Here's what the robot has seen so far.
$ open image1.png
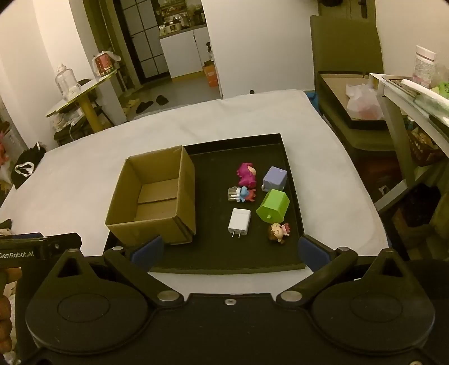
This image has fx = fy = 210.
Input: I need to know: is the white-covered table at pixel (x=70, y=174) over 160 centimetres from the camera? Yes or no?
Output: No.
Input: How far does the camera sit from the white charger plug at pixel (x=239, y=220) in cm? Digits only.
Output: 37.8
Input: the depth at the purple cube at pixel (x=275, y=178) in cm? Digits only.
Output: 39.8
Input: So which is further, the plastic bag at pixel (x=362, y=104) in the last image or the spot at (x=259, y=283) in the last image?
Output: plastic bag at pixel (x=362, y=104) in the last image
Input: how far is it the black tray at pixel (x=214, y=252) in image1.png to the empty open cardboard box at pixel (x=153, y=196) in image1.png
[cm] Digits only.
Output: 20.5
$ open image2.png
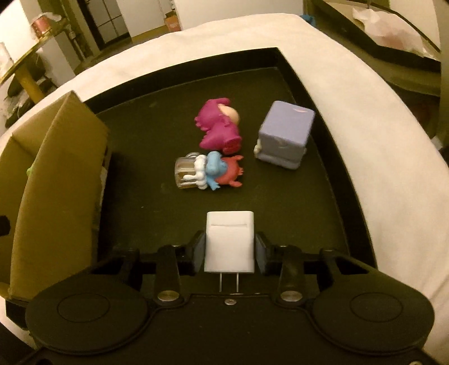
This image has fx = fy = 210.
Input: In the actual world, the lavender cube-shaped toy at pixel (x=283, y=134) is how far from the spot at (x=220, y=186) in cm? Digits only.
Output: 6.5
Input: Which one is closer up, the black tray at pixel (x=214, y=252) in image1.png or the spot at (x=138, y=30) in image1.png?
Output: black tray at pixel (x=214, y=252) in image1.png
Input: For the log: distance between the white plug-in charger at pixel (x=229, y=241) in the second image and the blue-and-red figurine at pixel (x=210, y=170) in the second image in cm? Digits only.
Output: 6.3
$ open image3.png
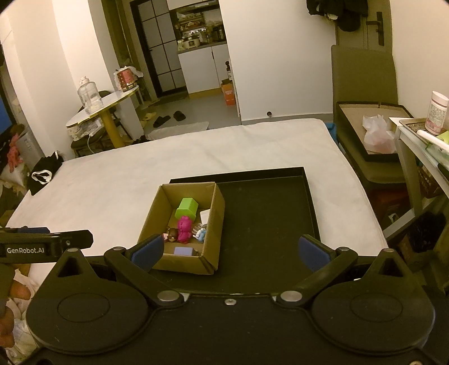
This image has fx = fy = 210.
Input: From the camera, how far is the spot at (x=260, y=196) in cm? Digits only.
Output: 53.7
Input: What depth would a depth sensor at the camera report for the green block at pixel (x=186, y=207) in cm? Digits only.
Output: 48.0
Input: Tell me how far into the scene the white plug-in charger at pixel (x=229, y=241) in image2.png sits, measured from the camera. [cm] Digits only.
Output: 12.4
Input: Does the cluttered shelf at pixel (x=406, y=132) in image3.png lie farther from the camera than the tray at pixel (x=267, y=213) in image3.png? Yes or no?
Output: No.
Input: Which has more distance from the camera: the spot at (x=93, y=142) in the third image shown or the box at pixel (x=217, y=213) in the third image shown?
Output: spot at (x=93, y=142) in the third image shown
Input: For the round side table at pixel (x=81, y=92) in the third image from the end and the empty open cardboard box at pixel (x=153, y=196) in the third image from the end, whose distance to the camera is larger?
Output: round side table
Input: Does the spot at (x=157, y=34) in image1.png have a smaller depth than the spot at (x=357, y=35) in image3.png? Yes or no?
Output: No.
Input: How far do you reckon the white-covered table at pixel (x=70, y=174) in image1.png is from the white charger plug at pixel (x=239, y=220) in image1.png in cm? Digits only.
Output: 72.5
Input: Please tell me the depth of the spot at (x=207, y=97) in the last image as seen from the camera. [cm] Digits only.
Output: 256.7
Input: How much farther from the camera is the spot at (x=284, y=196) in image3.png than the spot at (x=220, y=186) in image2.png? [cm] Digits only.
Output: 35.2
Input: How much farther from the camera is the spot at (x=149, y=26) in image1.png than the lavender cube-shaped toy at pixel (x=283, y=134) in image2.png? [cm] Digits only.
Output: 206.4
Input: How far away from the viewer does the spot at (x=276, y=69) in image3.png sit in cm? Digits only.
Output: 142.1
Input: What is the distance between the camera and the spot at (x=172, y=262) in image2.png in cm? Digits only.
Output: 7.7
